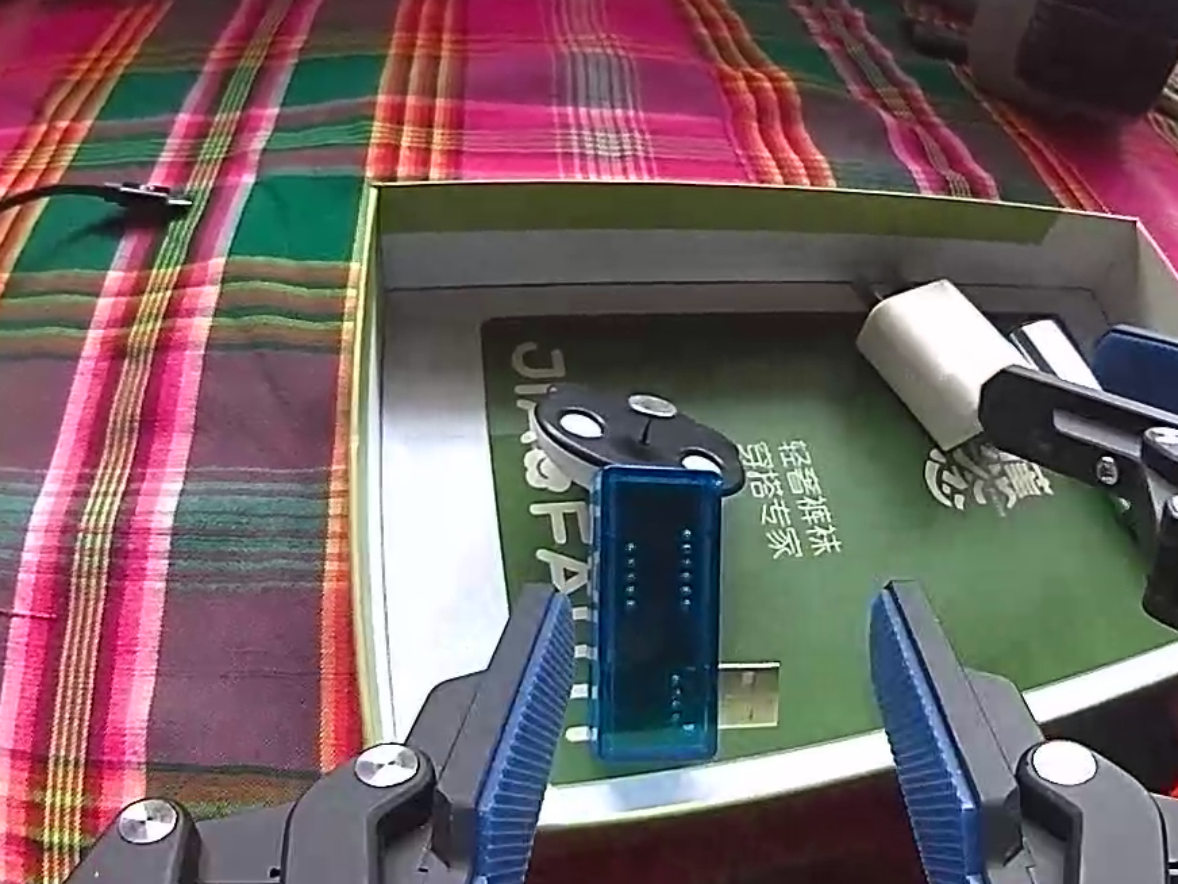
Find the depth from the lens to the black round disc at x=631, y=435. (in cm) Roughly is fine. 17
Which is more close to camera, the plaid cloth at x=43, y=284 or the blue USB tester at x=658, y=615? blue USB tester
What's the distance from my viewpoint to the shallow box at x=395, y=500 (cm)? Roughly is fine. 17
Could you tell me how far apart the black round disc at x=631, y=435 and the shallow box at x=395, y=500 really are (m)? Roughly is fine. 0.05
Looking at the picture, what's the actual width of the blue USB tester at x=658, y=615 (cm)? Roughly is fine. 2
